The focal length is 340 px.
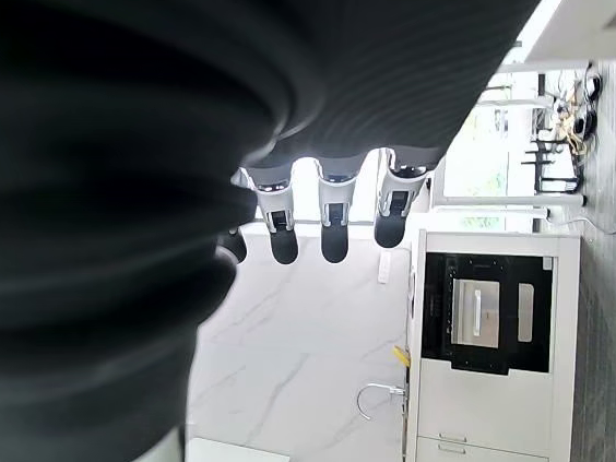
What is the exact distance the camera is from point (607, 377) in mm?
1385

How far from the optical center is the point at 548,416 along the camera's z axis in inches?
64.42

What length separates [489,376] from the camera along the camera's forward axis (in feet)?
5.620

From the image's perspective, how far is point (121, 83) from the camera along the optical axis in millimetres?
48

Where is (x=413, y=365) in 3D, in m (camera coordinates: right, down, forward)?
(0.545, 0.699, 1.771)

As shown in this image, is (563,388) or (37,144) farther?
(563,388)

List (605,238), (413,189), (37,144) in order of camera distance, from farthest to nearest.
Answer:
1. (605,238)
2. (413,189)
3. (37,144)

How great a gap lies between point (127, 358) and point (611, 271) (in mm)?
1871

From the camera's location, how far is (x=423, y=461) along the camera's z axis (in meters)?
1.743

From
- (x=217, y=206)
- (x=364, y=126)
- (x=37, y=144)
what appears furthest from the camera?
(x=364, y=126)

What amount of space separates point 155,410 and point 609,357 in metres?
1.863

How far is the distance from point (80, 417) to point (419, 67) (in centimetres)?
9.6

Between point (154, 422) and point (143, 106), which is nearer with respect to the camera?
point (143, 106)

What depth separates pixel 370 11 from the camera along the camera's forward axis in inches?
2.48

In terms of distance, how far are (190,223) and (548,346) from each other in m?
2.054

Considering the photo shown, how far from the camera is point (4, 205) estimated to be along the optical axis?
4.7 cm

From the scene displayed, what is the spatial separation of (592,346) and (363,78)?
195.9 centimetres

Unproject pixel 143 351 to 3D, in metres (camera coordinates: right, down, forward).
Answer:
(-0.030, 0.022, 0.061)

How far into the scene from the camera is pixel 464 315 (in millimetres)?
1530

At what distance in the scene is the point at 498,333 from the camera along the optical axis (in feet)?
4.937

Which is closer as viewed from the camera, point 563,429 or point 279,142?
point 279,142

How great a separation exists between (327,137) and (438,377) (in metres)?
1.961

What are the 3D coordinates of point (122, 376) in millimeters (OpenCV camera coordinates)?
(-34, 27, 61)
